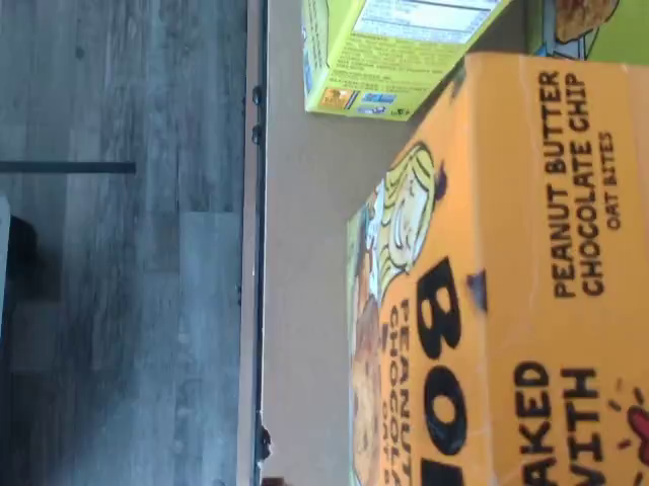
3D distance between point (278, 220) and point (246, 77):
29in.
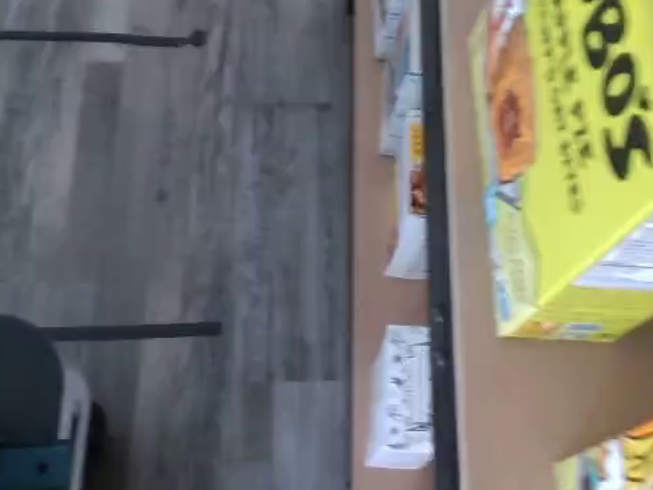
3D distance between point (310, 366) and point (310, 293):
4in.
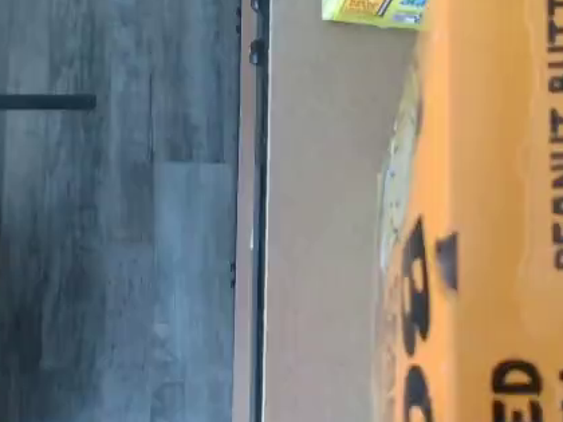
3D distance between point (351, 248) and point (152, 310):
28in.
